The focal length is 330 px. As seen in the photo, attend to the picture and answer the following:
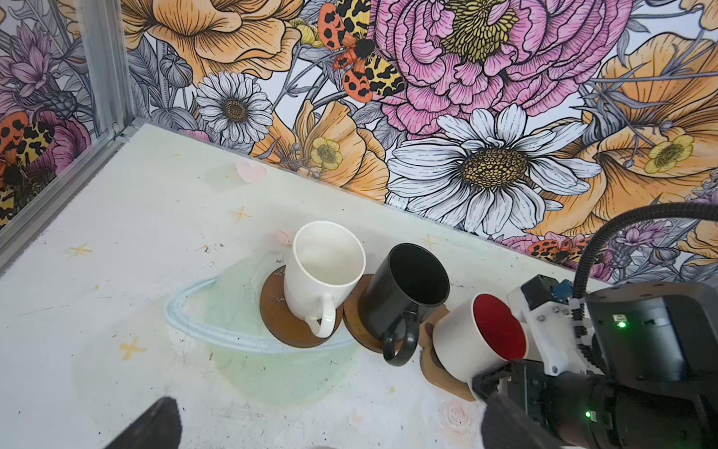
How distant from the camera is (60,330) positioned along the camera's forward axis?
1.003ft

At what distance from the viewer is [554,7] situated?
432mm

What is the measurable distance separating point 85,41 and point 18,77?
11.9 cm

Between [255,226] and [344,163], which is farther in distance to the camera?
[344,163]

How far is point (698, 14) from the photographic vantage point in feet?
1.423

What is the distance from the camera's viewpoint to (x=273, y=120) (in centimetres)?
55.0

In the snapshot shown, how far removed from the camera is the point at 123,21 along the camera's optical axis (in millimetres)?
458

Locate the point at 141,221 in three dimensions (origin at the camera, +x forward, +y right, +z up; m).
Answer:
(0.413, -0.289, 0.004)

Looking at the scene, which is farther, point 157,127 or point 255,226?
point 157,127

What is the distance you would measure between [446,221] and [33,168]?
0.670m

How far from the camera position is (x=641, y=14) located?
0.435 meters

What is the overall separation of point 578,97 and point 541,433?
0.547 meters

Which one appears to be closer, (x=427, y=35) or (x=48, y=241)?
(x=48, y=241)

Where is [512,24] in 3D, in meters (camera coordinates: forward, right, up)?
(0.445, 0.196, 0.242)

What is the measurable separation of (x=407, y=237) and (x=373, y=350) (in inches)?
8.69

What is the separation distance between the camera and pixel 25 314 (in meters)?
0.303

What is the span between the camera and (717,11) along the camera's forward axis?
432 mm

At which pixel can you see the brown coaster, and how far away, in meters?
[272, 303], 0.401 meters
